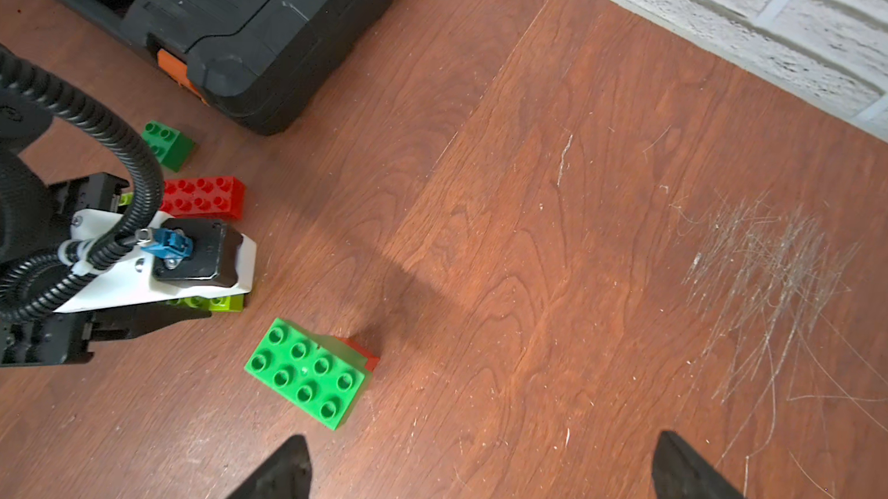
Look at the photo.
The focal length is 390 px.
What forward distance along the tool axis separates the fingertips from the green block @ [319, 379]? 10.3 cm
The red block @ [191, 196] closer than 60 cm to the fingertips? yep
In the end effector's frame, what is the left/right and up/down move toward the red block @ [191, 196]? 25.2 cm to the left; 3.4 cm down
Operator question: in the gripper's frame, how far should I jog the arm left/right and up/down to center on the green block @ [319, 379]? 9.6 cm to the left; 8.2 cm down
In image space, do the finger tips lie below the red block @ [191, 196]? yep
